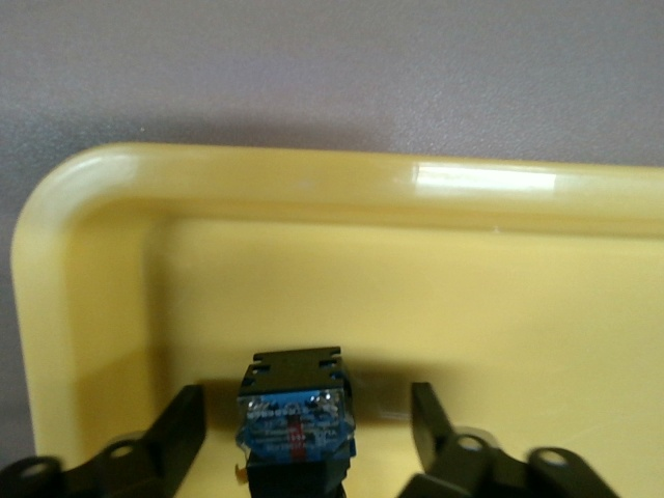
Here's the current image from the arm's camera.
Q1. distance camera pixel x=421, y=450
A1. Around 13.5 cm.

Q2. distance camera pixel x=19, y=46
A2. Around 12.6 cm.

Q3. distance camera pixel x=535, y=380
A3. Around 15.3 cm.

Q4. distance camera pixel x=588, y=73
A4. Around 13.1 cm.

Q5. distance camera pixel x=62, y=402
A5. Around 12.0 cm.

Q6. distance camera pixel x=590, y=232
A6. Around 14.0 cm.

